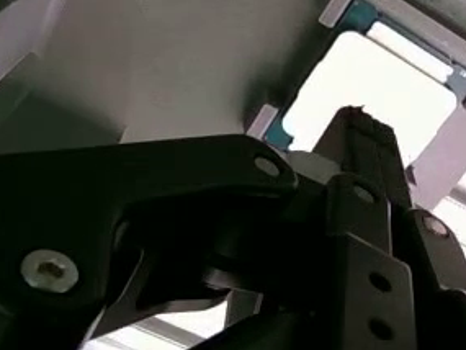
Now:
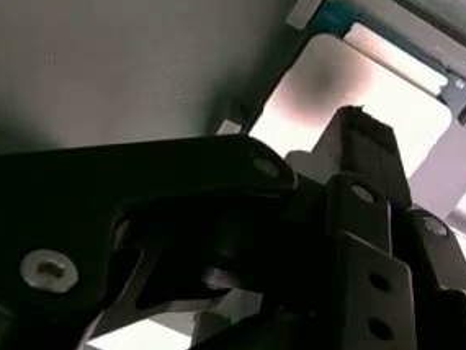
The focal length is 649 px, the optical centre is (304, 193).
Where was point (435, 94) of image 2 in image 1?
[442, 81]
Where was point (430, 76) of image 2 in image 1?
[439, 66]
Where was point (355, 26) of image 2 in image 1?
[376, 24]
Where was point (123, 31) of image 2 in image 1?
[178, 29]
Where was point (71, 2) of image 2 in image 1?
[135, 4]
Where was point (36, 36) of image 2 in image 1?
[104, 34]
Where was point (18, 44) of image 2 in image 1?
[88, 41]
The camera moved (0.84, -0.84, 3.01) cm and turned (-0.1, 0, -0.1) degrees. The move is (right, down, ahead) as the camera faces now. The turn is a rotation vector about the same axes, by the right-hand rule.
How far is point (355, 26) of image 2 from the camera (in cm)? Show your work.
Same point in image 1: (376, 24)
Lens distortion: small
With the camera's turn undone = (376, 24) rotated by (0.1, 0, 0.1) degrees = (376, 23)
Shift in x = 376 − 355 = 21 px
Pixels from centre = 376 − 304 = 72 px
Depth = (focal length × move right − pixels from centre × move ahead) ÷ shift = (649 × 0.84 − 72 × 3.01) ÷ 21 = (545.16 − 216.72) ÷ 21 = 328.44 ÷ 21 = 15.6 cm
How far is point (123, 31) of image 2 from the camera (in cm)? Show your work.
Same point in image 1: (178, 29)
Lens distortion: small
With the camera's turn undone = (178, 29) rotated by (0.1, 0, 0.1) degrees = (178, 28)
Shift in x = 178 − 123 = 55 px
Pixels from centre = 178 − 304 = -126 px
Depth = (focal length × move right − pixels from centre × move ahead) ÷ shift = (649 × 0.84 − (-126) × 3.01) ÷ 55 = (545.16 − (-379.26)) ÷ 55 = 924.42 ÷ 55 = 16.8 cm
